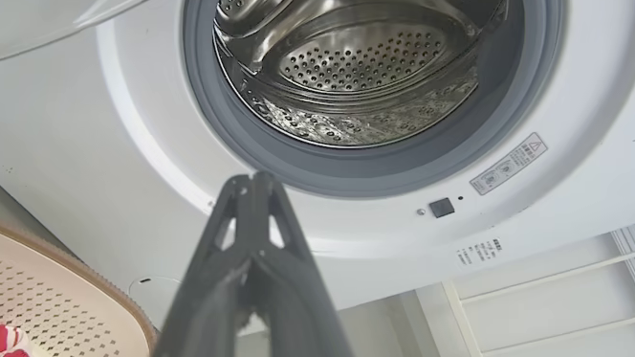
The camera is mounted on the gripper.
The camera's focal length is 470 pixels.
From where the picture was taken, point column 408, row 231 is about 0.571 m away.
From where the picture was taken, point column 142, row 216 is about 0.558 m away.
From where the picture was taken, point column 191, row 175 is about 0.533 m away.
